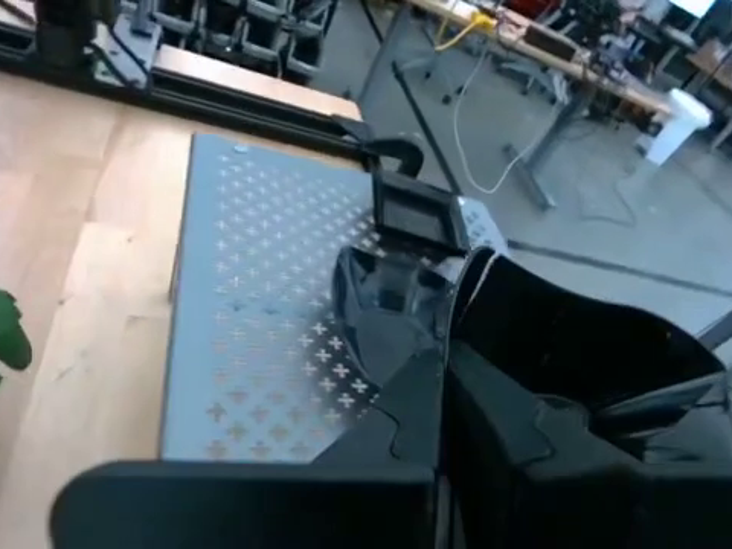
Give the depth of the point at 14,500 relative to the camera. (in cm) Format: JSON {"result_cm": 28.3}
Depth-wise, the point at 75,32 or the point at 694,77: which comes first? Format: JSON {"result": "point at 75,32"}
Is the camera more than 23 centimetres away from the point at 246,191? Format: JSON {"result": true}
From where this photo was taken, how far away is the point at 511,208 in cm? Format: JSON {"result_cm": 260.5}
Quick sanity check: the point at 353,264 more than 11 centimetres out from the camera? Format: JSON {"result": true}
How far back from the lens is the point at 209,163 in cm? Format: JSON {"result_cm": 30.3}
